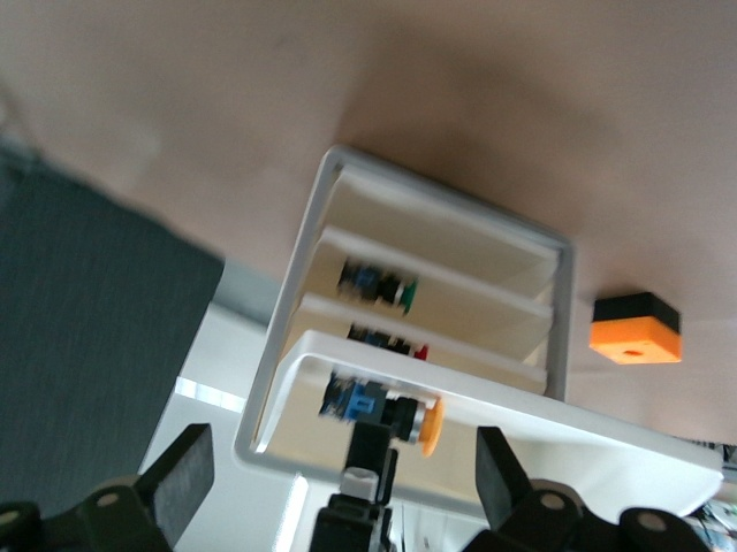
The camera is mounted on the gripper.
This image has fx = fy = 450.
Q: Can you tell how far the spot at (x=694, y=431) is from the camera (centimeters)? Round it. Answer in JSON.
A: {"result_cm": 107}
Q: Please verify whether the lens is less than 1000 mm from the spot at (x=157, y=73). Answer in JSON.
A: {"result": true}
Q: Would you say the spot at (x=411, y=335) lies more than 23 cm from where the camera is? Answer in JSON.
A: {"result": true}
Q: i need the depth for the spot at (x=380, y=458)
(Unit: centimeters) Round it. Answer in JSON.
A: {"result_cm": 29}
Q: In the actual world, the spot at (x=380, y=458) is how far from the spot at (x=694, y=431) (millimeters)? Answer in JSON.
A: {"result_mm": 1129}
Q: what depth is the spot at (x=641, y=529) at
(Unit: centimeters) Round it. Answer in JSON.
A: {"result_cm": 9}
